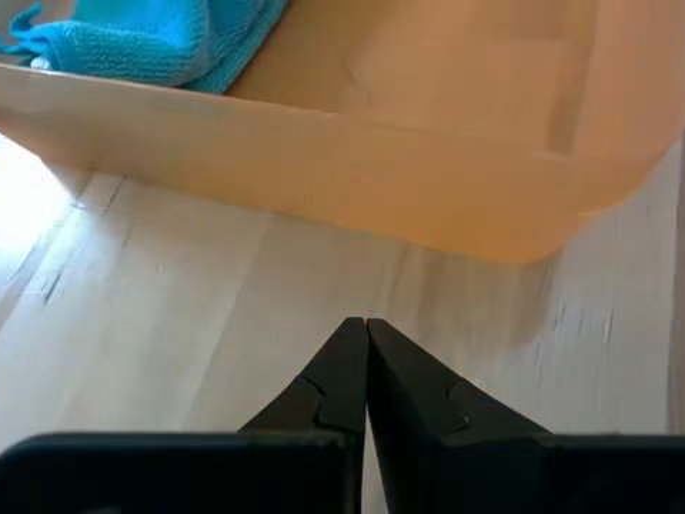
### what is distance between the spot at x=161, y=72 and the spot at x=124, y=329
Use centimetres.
roughly 10 cm

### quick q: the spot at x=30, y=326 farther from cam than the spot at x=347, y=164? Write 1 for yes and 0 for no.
1

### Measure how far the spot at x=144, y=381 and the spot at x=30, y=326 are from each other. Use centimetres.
roughly 6 cm

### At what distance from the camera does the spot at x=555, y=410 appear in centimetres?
roughly 13 cm

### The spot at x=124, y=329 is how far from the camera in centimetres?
roughly 17 cm

